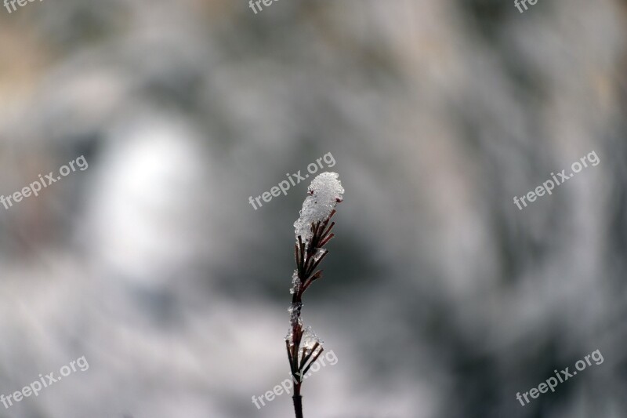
The ice crystal seen at (318, 203), length end to end (cm)? Just the number. -> 1.5
Estimate depth: the ice crystal seen at (318, 203). Give it in cm. Just the number. -> 17.3
